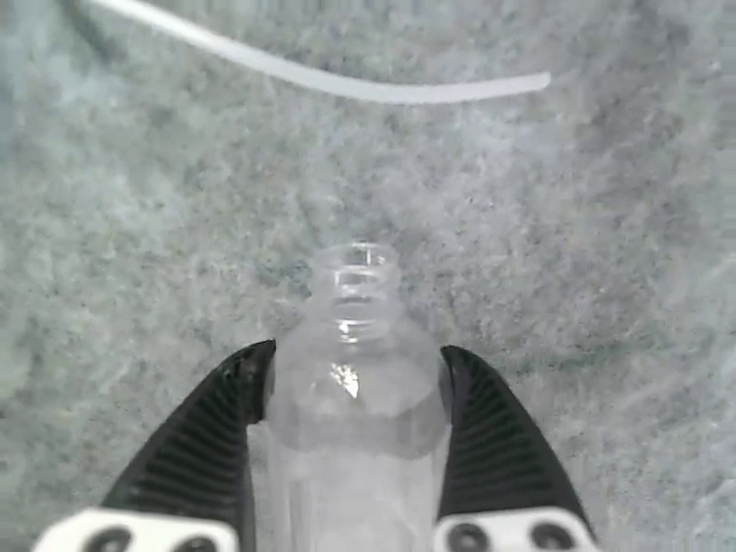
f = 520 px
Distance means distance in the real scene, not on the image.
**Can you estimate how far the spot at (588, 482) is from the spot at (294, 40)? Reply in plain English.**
Straight-line distance, the spot at (294, 40) to the spot at (588, 482): 15.5 cm.

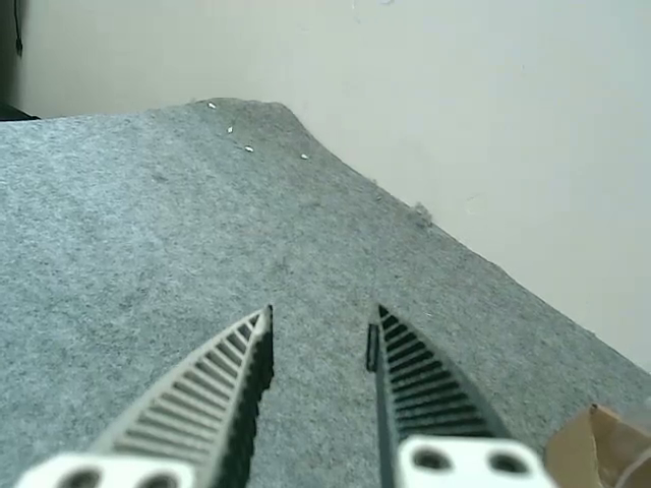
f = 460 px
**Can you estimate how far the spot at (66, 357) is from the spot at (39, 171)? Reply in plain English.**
Straight-line distance, the spot at (39, 171) to the spot at (66, 357): 14.8 cm.

